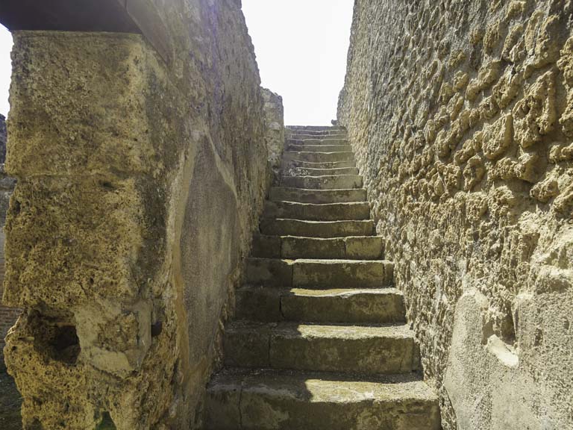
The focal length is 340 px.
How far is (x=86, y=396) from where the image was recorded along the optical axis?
52.1 inches

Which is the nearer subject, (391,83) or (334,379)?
(334,379)

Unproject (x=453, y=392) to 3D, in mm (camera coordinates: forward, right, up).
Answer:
(1771, 879, -932)

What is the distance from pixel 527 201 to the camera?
1.22 meters

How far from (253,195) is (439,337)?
219 cm

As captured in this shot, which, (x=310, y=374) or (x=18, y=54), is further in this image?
(x=310, y=374)

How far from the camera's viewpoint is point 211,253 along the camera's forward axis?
6.94ft

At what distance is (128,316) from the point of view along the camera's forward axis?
129 cm

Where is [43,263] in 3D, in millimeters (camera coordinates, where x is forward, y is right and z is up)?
(1307, -906, -180)

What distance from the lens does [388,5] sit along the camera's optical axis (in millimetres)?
3699

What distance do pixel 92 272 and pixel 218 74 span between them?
1582mm

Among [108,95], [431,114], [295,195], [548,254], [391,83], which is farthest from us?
[295,195]

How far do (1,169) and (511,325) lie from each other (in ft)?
17.1

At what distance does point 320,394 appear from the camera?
2090 mm

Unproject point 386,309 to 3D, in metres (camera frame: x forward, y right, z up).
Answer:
(2.71, 0.81, -0.75)

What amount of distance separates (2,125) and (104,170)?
10.9 m

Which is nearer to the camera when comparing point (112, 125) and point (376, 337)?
point (112, 125)

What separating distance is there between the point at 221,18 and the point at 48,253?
6.41ft

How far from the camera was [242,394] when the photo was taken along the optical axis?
2095 millimetres

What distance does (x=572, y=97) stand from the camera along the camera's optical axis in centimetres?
99

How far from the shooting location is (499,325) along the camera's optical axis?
1.36 metres

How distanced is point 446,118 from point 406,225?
0.94 metres

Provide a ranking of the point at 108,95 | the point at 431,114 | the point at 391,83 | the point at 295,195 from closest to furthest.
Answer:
the point at 108,95, the point at 431,114, the point at 391,83, the point at 295,195
